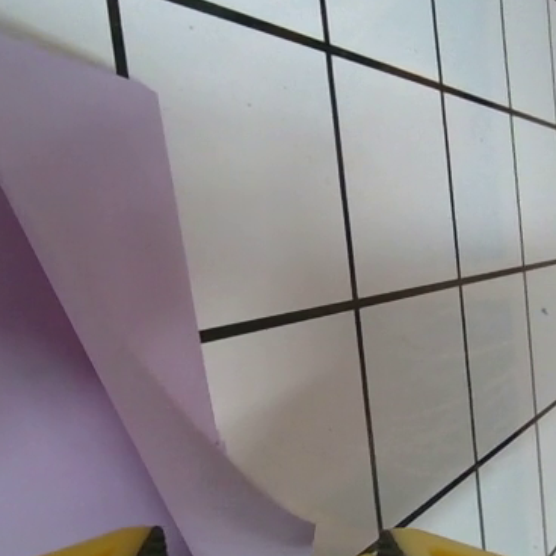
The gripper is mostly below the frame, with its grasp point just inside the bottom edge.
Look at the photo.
Question: With depth held fixed, what translation aligns the gripper with the paper at [70, 133]?
Answer: 5.0 cm to the left, 5.2 cm up

Question: The paper at [70, 133] — how far ahead of the fingertips along the approach axis?
Answer: 8.6 cm

